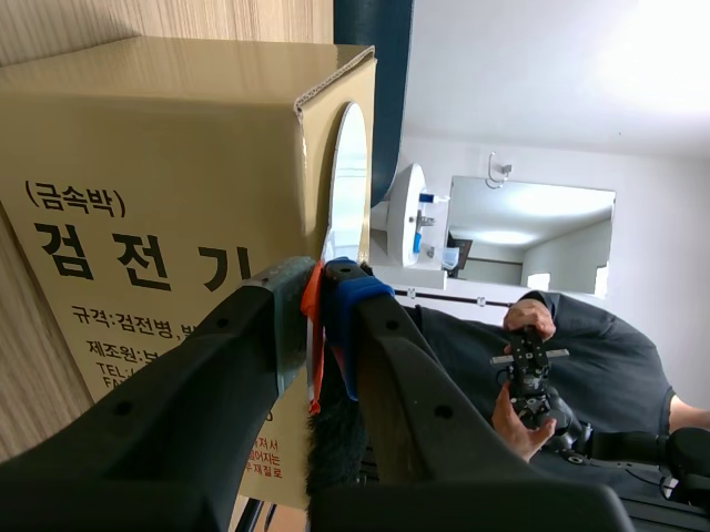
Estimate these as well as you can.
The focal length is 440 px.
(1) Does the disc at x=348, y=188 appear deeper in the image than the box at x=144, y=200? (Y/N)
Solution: Y
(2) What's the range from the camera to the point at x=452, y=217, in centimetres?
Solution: 291.5 centimetres, roughly.
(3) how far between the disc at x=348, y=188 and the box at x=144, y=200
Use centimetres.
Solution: Approximately 6.2 centimetres.
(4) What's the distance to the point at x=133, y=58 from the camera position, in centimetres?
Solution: Somewhere near 14.3 centimetres.
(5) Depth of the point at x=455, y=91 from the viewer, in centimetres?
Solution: It's 209.3 centimetres away.
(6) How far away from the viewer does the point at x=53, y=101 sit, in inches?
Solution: 4.2 inches or so.
